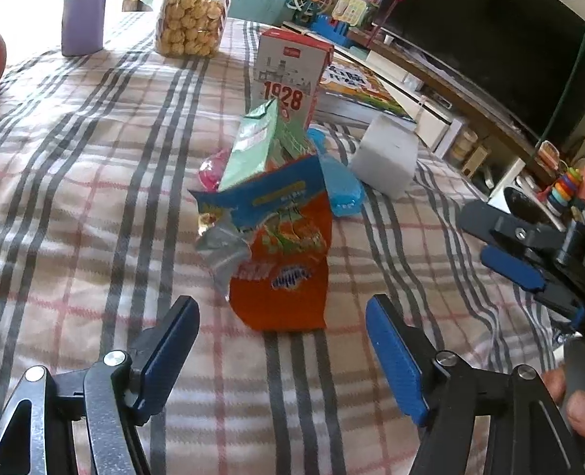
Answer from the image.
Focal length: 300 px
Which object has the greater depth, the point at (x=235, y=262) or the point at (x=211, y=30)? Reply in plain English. Between the point at (x=235, y=262) and the point at (x=211, y=30), the object deeper in the scene is the point at (x=211, y=30).
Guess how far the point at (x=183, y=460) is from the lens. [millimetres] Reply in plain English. The point at (x=183, y=460) is at a depth of 92 mm.
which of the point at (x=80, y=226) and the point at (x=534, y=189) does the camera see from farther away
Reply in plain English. Between the point at (x=534, y=189) and the point at (x=80, y=226), the one that lies farther from the camera is the point at (x=534, y=189).
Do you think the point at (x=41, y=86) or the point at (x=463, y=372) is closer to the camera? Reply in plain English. The nearer to the camera, of the point at (x=41, y=86) and the point at (x=463, y=372), is the point at (x=463, y=372).
